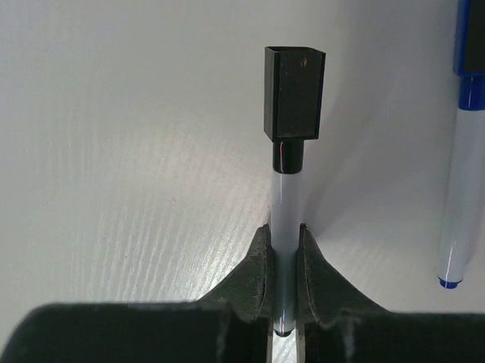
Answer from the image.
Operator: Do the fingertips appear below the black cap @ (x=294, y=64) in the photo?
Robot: Yes.
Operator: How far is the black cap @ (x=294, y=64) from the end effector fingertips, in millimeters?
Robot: The black cap @ (x=294, y=64) lies roughly 81 mm from the fingertips.
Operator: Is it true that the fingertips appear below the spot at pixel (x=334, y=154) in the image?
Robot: Yes.
